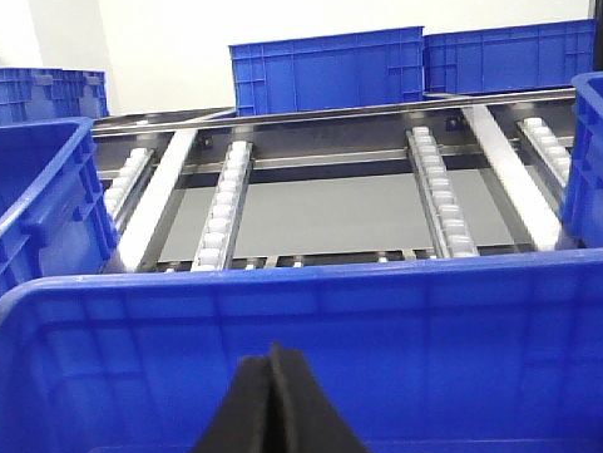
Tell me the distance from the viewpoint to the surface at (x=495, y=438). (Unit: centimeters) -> Depth: 47.5 centimeters.
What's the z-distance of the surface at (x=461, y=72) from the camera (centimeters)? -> Estimated at 176.1 centimeters.
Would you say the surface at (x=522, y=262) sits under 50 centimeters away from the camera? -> yes
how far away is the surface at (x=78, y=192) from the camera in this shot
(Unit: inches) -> Around 25.4 inches.
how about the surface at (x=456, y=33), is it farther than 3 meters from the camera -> no
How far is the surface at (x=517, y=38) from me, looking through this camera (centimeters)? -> Close to 176.4 centimeters.
